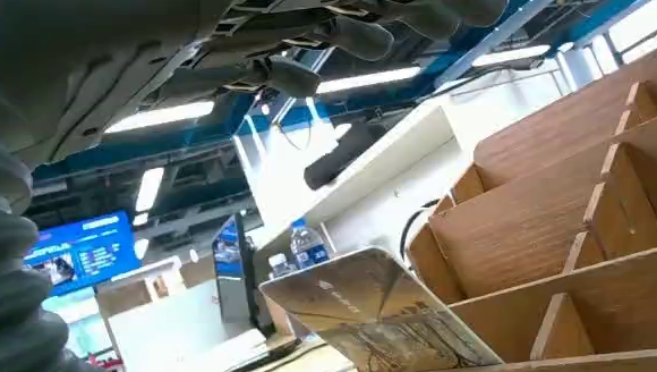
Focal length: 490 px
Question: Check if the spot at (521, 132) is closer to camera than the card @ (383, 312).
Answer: No.

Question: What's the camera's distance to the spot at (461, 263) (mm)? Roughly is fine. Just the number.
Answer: 232

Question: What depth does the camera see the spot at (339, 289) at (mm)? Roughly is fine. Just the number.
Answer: 126

